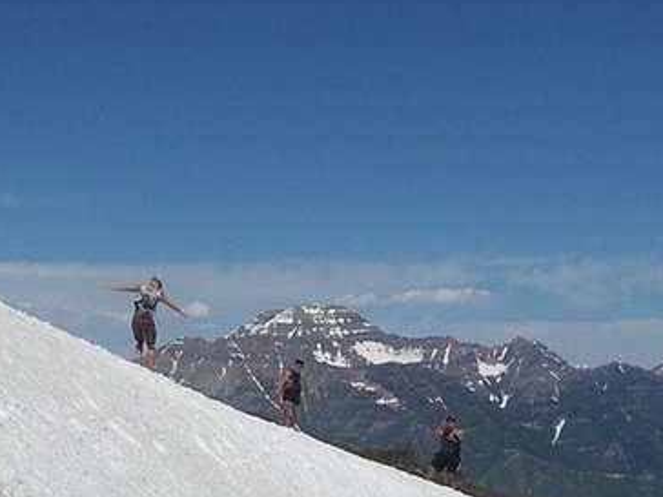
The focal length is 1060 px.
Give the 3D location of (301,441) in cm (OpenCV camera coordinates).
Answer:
(-87, 552, 3002)

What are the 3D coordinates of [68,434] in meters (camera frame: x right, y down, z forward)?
(-5.28, 3.72, 20.85)

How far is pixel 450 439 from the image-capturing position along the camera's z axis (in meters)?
35.6

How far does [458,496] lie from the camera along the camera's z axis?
1289 inches

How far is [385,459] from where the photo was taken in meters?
43.5

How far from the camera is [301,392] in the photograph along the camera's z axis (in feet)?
108

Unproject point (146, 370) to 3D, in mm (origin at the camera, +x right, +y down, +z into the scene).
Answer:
(-5170, 3413, 29279)

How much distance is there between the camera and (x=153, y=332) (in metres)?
28.6

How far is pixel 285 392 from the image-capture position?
32658 mm

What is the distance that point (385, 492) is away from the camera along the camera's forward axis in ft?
95.3

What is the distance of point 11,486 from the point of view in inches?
628

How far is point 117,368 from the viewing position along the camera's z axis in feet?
91.9
